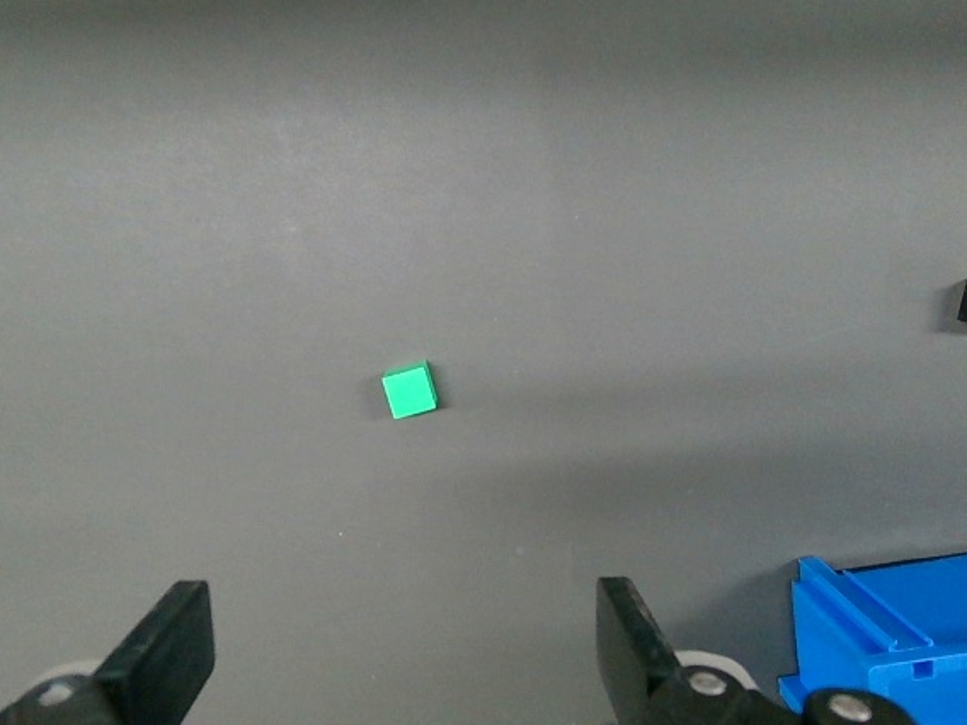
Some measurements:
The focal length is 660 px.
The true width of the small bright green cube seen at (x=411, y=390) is 38 millimetres.
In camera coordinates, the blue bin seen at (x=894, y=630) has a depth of 464 millimetres.
